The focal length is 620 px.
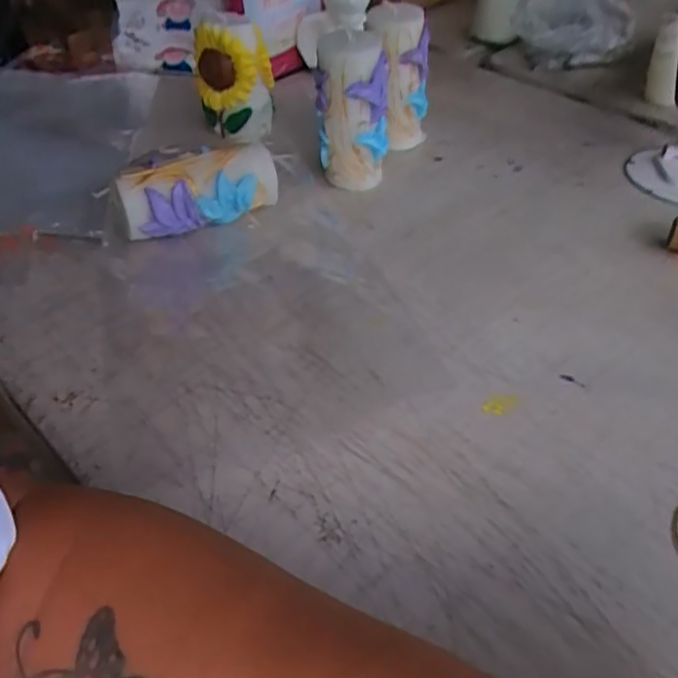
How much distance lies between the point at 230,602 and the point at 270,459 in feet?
0.372

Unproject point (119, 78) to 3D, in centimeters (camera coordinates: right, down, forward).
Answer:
(-23.2, -27.7, 65.4)

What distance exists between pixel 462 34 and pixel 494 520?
27.22 inches

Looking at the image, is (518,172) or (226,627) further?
(518,172)

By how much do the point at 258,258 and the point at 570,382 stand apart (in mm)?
224

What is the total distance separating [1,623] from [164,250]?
28.8cm

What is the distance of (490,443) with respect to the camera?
0.326m

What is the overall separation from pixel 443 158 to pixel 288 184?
5.85 inches

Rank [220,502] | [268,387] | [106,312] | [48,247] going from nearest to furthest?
[220,502] < [268,387] < [106,312] < [48,247]

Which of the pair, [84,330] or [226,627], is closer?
[226,627]

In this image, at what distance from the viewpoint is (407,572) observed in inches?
10.77

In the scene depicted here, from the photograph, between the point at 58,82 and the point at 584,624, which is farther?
the point at 58,82

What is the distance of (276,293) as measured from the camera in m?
0.407

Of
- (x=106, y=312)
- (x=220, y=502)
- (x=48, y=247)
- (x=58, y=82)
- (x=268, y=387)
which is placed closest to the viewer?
(x=220, y=502)

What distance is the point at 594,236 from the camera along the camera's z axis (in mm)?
465

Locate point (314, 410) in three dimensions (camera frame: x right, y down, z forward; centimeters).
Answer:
(-1.4, 3.9, 34.0)

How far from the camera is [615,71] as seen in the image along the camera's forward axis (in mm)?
683

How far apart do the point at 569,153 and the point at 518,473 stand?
36.7 cm

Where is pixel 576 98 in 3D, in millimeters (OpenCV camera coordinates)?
(253, -256, 656)

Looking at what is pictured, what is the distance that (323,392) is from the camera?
34.8cm

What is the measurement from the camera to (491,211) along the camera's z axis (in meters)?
0.489

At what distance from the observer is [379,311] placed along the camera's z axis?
0.391 m

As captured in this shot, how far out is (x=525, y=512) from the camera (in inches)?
11.71
